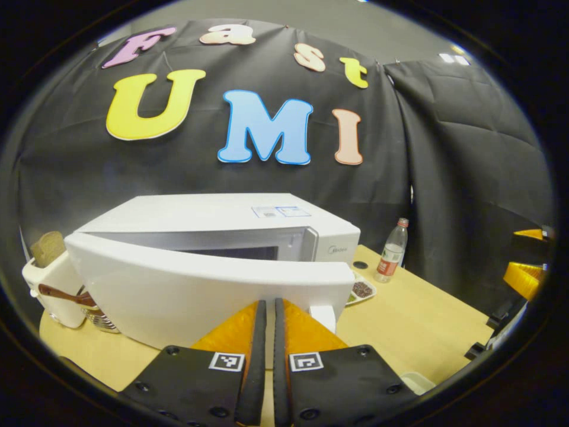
For pixel (395,341) and pixel (236,79), whose distance to the camera is larger?
(1) pixel (395,341)
(2) pixel (236,79)
Answer: (2)
For pixel (271,77) and pixel (117,182), whose distance to the camera is larger?
(1) pixel (117,182)
(2) pixel (271,77)
Answer: (2)
Q: distance between pixel (271,77) and pixel (228,174)?
(1) 25.5 cm
(2) 13.3 cm
(3) 93.7 cm
(4) 48.9 cm
Answer: (4)
Does pixel (305,76) lie beyond 30 cm of the camera?
(1) Yes
(2) No
Answer: (1)
Can you estimate how far pixel (236,79) is from pixel (395,341)?
(1) 62.9 cm
(2) 101.1 cm
Answer: (2)
Camera-to-pixel (214,134) range?
(1) 56.1 cm
(2) 27.7 cm
Answer: (1)
Say how far pixel (214,134) is from pixel (117,182).
(1) 38.7 cm
(2) 18.9 cm
(3) 9.3 cm
(4) 4.5 cm
Answer: (1)
Compute the depth of pixel (228,174) in camera coordinates.
(1) 144.3 cm
(2) 95.3 cm
(3) 41.5 cm
(4) 62.9 cm
Answer: (4)
